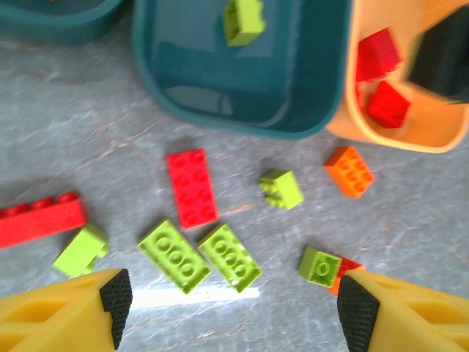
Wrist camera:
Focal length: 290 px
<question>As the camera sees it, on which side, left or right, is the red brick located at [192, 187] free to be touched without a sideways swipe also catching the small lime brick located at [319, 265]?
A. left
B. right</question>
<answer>A</answer>
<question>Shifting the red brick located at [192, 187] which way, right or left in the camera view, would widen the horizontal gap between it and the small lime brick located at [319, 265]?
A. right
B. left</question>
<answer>B</answer>
